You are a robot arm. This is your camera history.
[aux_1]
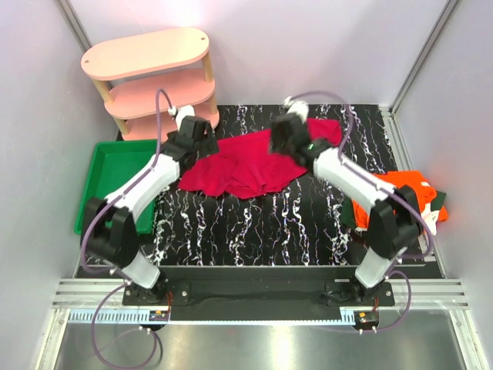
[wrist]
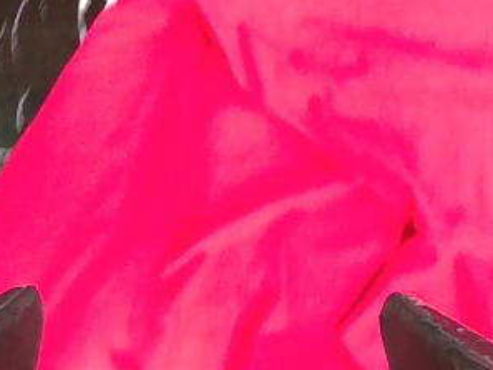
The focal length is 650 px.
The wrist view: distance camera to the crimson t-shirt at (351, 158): 31.4 cm
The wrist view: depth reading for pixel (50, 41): 30.1 cm
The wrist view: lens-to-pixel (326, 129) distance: 31.7 cm
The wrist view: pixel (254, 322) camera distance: 30.2 cm
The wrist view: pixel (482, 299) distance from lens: 31.8 cm
